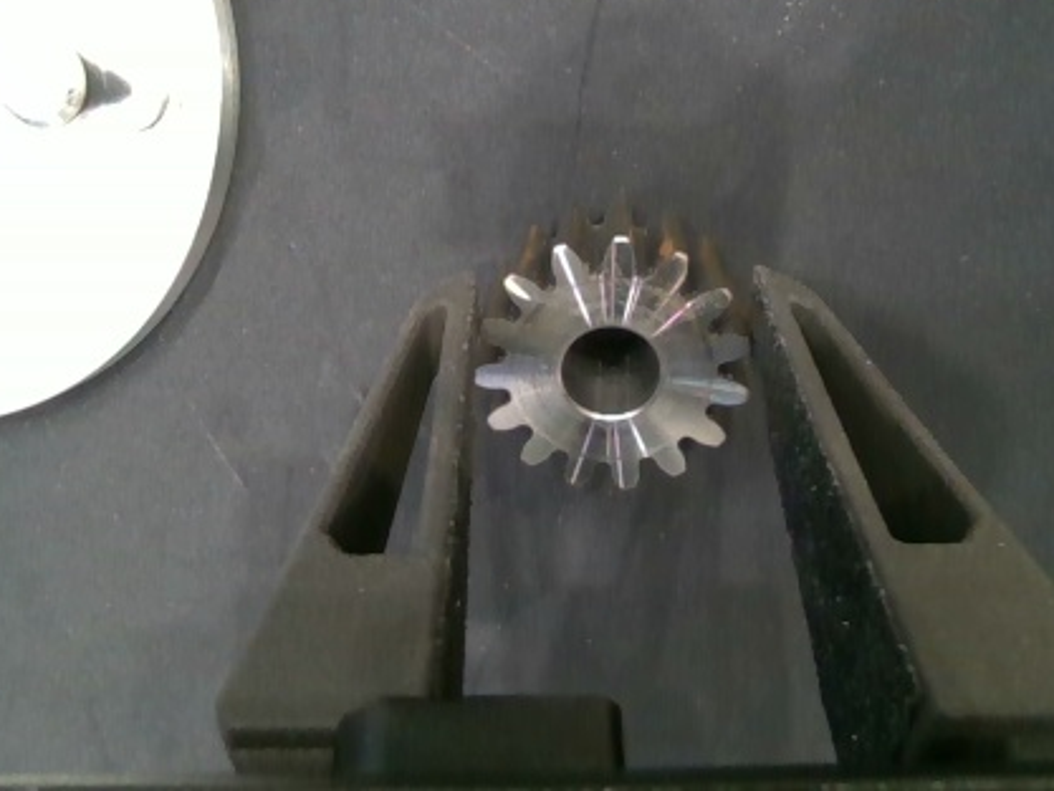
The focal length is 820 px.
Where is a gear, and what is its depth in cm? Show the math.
Location: (612, 377)
Edge pixels: (611, 241), (611, 478)
Span in the image = 478 - 241 = 237 px
Real span ≈ 3.6 cm
Depth = focal length × real span / span in the image = 820 × 3.6 / 237 = 12.5 cm
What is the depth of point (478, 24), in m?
0.140
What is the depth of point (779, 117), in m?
0.138
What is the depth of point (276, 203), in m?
0.151
